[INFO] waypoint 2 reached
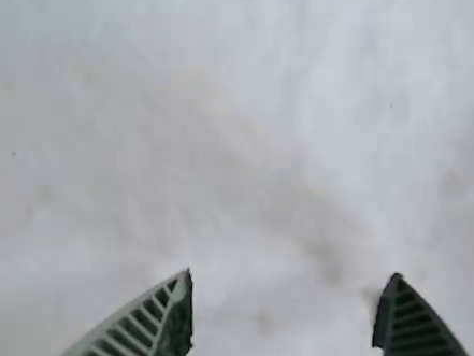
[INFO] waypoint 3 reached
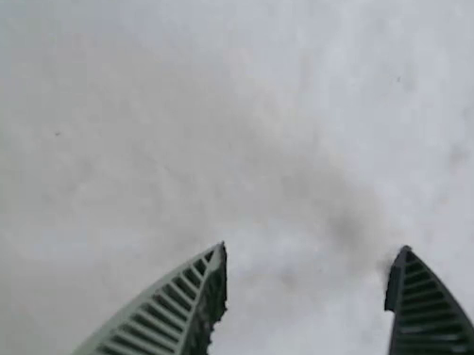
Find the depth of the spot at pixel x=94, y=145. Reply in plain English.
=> The depth of the spot at pixel x=94, y=145 is 13.1 cm.
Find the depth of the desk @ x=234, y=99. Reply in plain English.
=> The camera sees the desk @ x=234, y=99 at a depth of 12.4 cm.
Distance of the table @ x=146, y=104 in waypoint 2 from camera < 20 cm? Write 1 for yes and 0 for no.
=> 1
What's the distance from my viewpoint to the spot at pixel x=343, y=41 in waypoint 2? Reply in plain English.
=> The spot at pixel x=343, y=41 in waypoint 2 is at a depth of 12.4 cm.
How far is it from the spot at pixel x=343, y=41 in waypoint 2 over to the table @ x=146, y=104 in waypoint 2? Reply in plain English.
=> The distance of the spot at pixel x=343, y=41 in waypoint 2 from the table @ x=146, y=104 in waypoint 2 is about 5.2 cm.
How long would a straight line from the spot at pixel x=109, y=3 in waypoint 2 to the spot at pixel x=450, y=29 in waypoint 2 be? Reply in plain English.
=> Measured in 3D, the distance from the spot at pixel x=109, y=3 in waypoint 2 to the spot at pixel x=450, y=29 in waypoint 2 is 8.5 cm.
